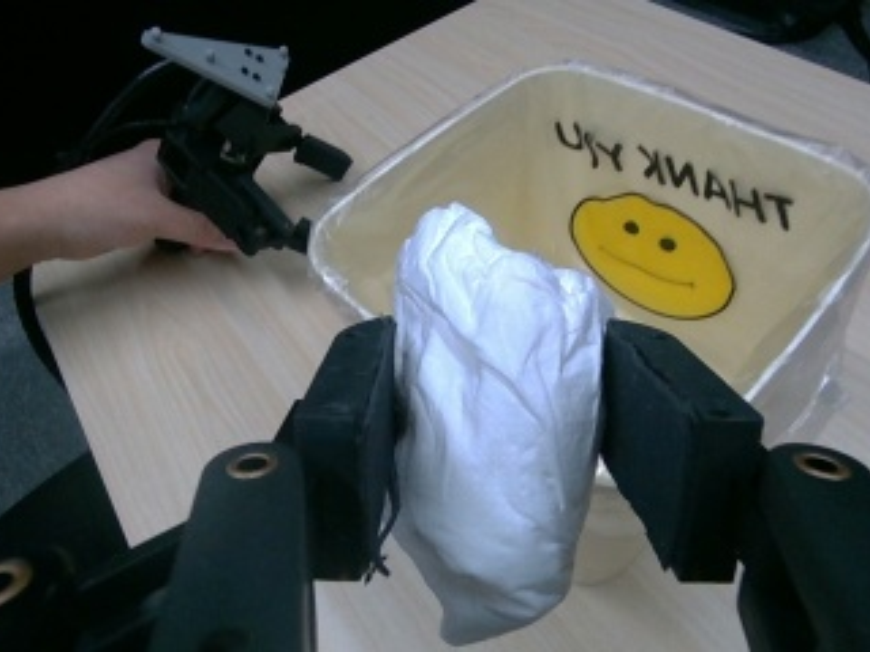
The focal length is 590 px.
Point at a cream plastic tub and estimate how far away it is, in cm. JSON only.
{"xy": [719, 213], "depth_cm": 25.6}
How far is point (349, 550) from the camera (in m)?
0.07
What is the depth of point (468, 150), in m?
0.26
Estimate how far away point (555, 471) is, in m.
0.09
